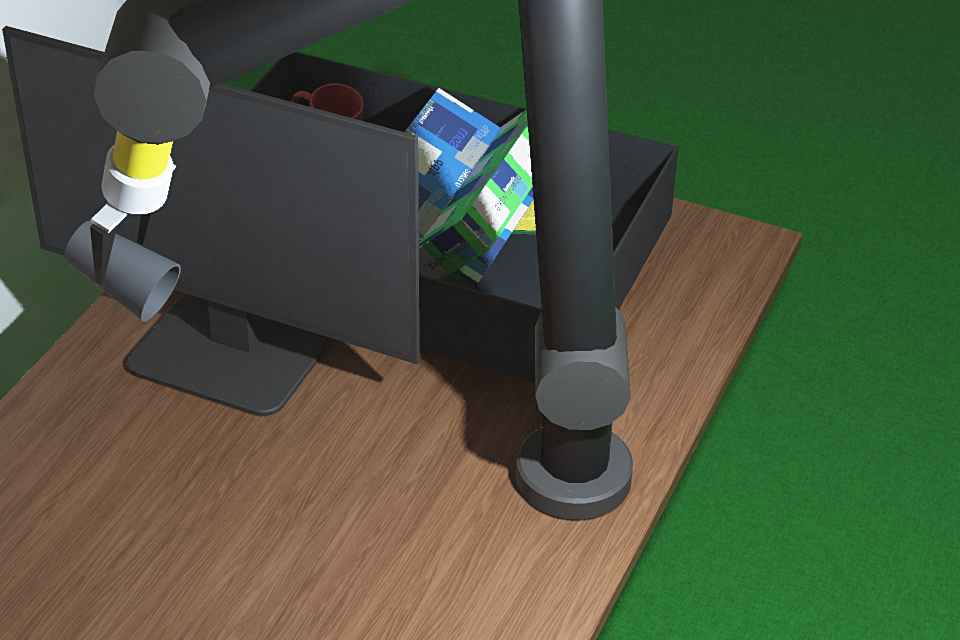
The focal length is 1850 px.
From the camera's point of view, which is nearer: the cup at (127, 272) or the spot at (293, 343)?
Between the cup at (127, 272) and the spot at (293, 343), the lens is nearest to the cup at (127, 272).
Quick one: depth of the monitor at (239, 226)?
The monitor at (239, 226) appears at a camera distance of 222 centimetres.
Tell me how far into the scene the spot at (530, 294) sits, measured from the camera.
The estimated depth of the spot at (530, 294) from the camera is 248 centimetres.
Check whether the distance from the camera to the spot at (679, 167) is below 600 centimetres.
yes
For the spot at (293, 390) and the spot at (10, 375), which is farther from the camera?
Depth comparison of the spot at (293, 390) and the spot at (10, 375): the farther is the spot at (10, 375).
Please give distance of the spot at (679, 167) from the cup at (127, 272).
distance from the spot at (679, 167) to the cup at (127, 272) is roughly 214 centimetres
